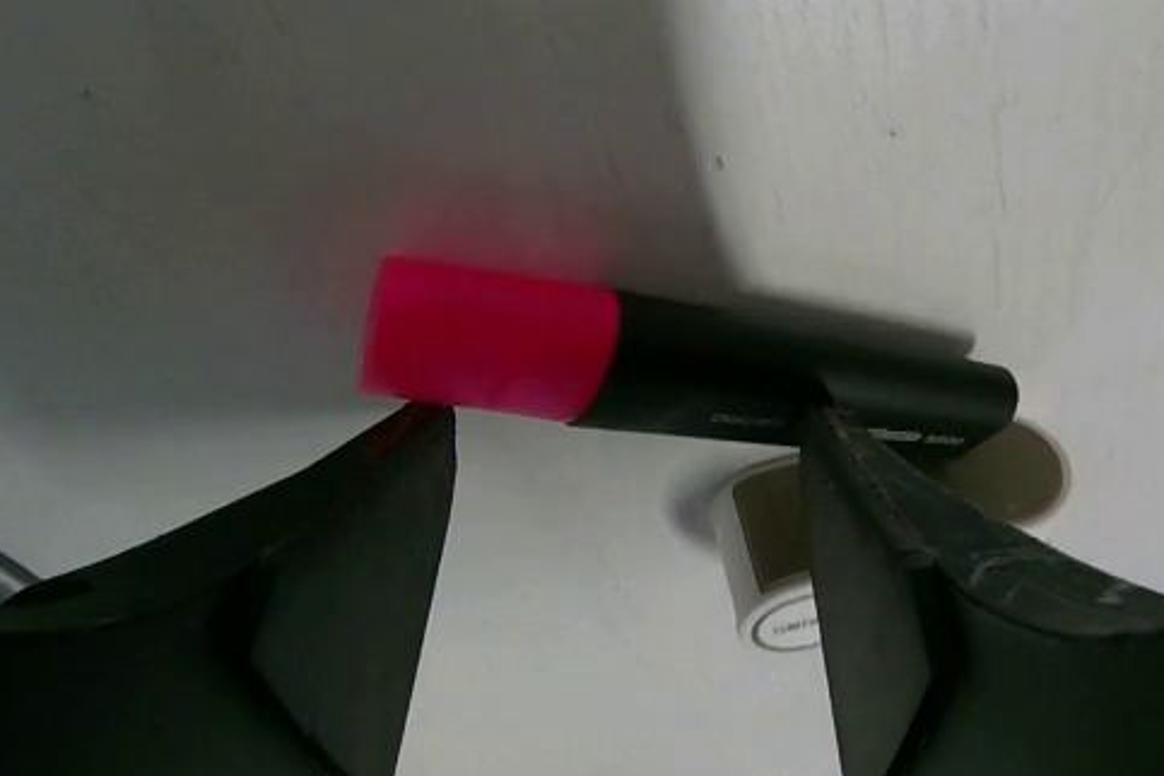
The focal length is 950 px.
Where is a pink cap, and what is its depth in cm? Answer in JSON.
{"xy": [490, 338], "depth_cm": 13.0}
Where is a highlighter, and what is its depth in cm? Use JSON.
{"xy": [700, 367], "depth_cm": 14.0}
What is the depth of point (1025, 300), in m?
0.161
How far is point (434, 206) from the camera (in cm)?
12.9
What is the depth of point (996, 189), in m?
0.144
